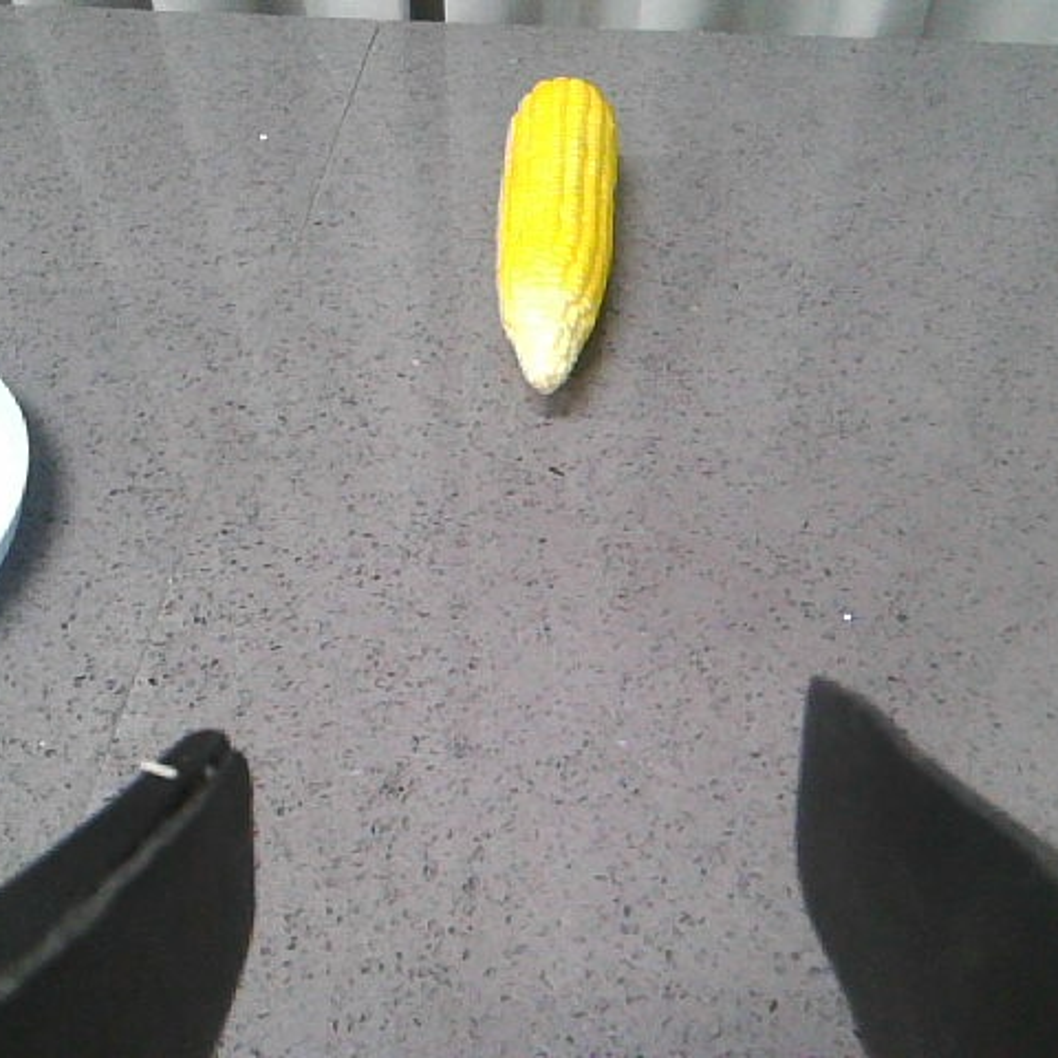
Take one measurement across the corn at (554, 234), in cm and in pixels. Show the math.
Real size ≈ 4.5 cm
Endpoints: (499, 231), (611, 239)
Size in pixels = sqrt((611 - 499)^2 + (239 - 231)^2) = 112 px
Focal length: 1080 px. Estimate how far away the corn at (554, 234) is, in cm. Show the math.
Distance from the camera = focal length * real size / size in pixels = 1080 * 4.5 / 112 = 43.4 cm
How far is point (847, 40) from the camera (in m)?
0.623
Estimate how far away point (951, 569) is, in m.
0.361
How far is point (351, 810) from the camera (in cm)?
30.3
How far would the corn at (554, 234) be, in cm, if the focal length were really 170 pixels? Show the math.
Distance from the camera = focal length * real size / size in pixels = 170 * 4.5 / 112 = 6.8 cm
